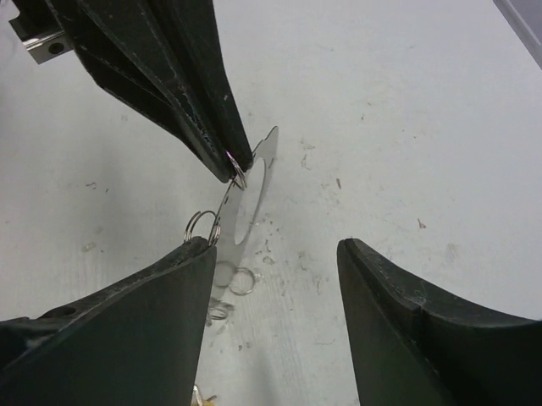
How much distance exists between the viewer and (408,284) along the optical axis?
0.091 metres

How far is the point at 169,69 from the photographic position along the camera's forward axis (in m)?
0.126

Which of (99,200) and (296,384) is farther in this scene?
(99,200)

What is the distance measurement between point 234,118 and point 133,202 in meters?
0.230

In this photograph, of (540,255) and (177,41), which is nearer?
(177,41)

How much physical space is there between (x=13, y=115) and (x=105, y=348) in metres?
0.402

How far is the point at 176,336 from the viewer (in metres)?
0.101

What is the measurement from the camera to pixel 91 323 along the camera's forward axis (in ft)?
0.206

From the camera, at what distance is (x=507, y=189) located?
0.400 m

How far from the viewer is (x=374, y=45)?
48.9cm

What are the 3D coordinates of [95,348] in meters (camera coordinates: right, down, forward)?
(-0.028, 0.023, 0.058)

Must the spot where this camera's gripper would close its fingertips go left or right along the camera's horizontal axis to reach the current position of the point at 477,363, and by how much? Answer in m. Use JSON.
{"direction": "right", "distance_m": 0.027}

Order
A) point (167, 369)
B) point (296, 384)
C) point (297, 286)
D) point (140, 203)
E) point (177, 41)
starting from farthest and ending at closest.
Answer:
point (140, 203)
point (297, 286)
point (296, 384)
point (177, 41)
point (167, 369)

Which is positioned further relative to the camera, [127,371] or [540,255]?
[540,255]

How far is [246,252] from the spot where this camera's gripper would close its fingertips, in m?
0.184

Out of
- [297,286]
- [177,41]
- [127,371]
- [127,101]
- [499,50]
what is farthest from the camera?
[499,50]

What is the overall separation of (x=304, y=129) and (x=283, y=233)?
5.07 inches

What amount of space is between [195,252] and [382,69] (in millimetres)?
427

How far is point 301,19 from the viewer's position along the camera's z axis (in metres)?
0.497

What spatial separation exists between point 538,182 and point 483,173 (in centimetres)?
6.7

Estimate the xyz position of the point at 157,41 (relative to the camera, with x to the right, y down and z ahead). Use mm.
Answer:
(-37, -53, 121)

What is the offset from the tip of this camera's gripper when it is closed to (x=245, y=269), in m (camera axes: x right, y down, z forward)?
(-0.024, 0.040, 0.173)

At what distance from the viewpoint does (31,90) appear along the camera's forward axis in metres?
0.389

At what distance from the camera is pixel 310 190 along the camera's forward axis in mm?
369

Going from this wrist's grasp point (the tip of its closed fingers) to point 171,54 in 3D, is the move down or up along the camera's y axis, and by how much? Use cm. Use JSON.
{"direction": "up", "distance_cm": 6.9}

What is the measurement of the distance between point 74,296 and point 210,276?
0.670 ft

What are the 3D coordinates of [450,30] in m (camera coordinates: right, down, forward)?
(0.264, -0.255, 0.528)
